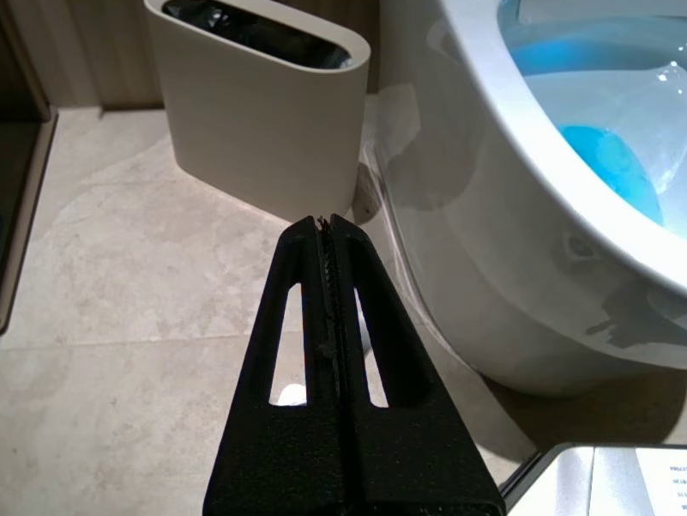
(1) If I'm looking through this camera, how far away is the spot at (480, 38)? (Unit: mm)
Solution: 555 mm
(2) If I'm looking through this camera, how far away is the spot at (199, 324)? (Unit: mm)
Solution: 803 mm
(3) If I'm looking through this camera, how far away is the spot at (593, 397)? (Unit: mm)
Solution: 801 mm
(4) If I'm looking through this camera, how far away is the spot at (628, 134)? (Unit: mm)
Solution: 747 mm
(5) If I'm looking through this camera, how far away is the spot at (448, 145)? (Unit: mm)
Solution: 614 mm
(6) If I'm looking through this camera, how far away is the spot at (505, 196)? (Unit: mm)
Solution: 519 mm
